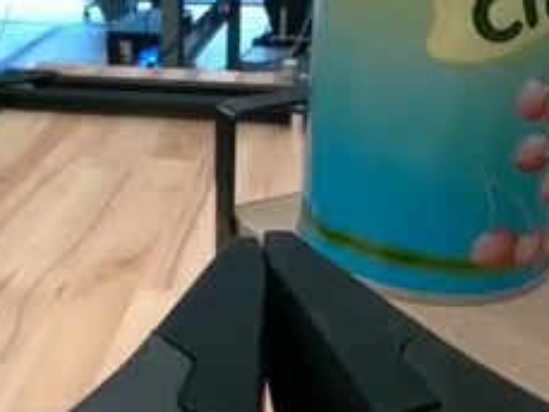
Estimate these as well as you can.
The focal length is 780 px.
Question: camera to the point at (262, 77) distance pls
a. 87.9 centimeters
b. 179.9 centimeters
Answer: a.

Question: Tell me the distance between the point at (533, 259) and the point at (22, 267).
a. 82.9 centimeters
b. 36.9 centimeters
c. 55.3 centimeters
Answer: b.

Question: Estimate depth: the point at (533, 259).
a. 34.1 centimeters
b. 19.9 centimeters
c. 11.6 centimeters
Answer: b.

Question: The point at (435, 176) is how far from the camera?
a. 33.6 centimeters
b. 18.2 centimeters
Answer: b.

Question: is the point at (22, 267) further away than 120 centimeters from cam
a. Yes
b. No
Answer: b.

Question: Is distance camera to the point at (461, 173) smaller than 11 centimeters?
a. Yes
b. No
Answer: b.

